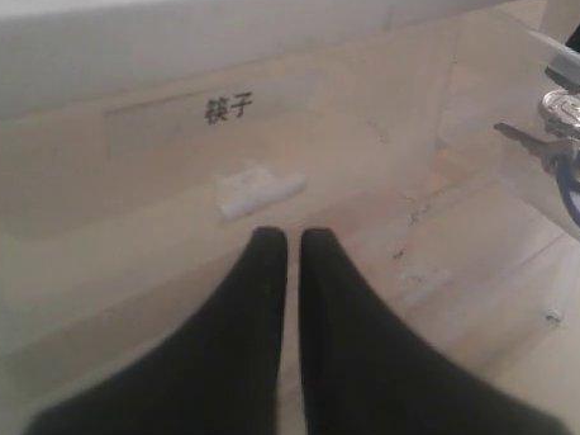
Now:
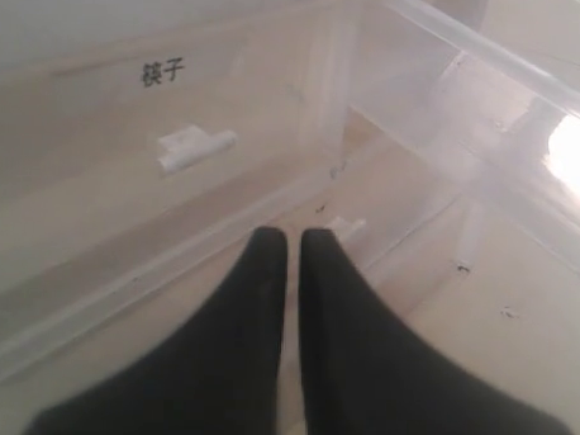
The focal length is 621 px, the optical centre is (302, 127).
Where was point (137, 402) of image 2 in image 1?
on the gripper
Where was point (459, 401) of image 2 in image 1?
on the gripper
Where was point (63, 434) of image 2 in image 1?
on the gripper
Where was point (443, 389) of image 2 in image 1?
on the gripper
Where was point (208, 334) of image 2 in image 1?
on the gripper
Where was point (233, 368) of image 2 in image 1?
on the gripper
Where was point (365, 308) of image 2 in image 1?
on the gripper
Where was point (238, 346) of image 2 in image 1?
on the gripper
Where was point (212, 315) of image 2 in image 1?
on the gripper
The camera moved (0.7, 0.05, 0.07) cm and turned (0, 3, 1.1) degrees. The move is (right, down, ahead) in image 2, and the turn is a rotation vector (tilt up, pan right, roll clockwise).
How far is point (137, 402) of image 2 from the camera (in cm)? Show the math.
In image 1: it moves with the camera, so can't triangulate
Depth by eye ≈ 6.1 cm
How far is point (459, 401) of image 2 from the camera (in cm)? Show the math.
In image 1: it moves with the camera, so can't triangulate
Depth by eye ≈ 5.9 cm
